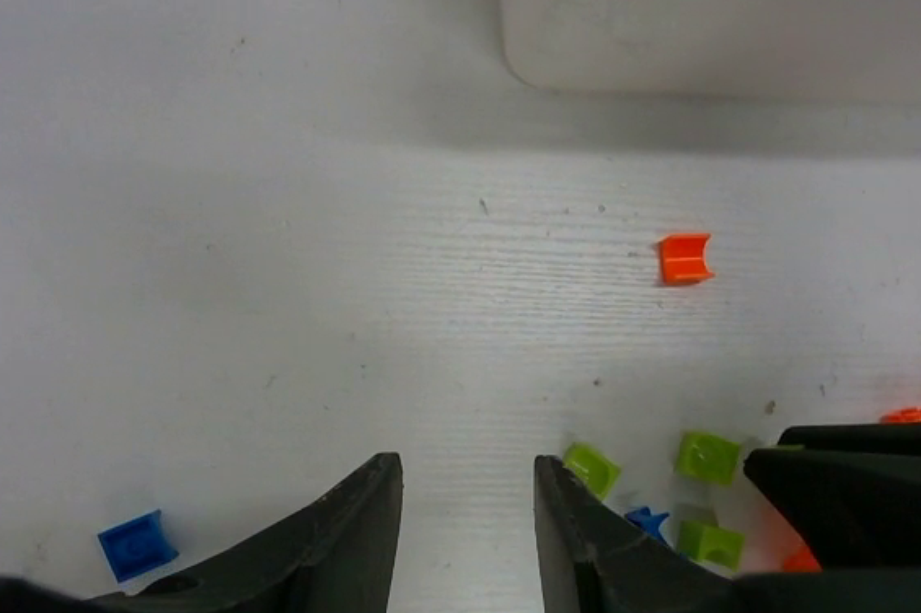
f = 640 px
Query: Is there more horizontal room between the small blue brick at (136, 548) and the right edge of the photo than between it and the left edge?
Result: yes
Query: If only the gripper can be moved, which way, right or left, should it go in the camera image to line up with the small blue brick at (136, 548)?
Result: left
